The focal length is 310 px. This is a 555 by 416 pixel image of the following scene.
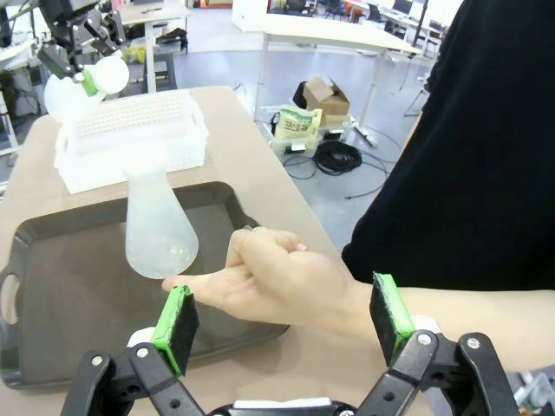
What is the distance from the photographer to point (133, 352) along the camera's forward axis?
0.085 metres

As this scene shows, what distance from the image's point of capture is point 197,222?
484 millimetres

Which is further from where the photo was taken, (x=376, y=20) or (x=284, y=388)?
(x=376, y=20)

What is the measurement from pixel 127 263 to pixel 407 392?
429 millimetres

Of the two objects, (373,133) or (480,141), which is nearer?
(480,141)

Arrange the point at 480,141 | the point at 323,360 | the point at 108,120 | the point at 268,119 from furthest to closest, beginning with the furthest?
the point at 268,119, the point at 108,120, the point at 323,360, the point at 480,141

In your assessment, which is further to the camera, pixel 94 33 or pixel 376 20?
pixel 376 20

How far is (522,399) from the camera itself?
101.1cm

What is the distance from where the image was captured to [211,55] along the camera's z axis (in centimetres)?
367.0

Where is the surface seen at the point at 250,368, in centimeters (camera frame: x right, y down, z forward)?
(-3.3, 17.9, 33.9)

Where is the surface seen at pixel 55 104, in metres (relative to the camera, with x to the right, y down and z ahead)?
(-0.347, -0.173, 0.383)

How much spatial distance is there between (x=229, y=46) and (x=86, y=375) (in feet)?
15.359

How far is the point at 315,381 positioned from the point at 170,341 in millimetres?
295

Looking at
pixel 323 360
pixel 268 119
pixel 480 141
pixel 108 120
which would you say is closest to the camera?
pixel 480 141

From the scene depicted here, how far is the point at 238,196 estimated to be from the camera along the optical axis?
1.640 feet

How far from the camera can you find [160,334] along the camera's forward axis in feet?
0.316

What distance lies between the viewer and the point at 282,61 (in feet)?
12.905

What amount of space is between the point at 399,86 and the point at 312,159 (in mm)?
2392

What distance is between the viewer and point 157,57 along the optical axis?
7.774 feet

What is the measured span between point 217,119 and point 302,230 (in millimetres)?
386

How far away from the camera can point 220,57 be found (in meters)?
3.655

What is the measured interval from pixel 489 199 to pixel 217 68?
11.959 ft

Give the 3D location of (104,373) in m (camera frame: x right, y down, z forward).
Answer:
(-0.052, 0.047, 0.076)
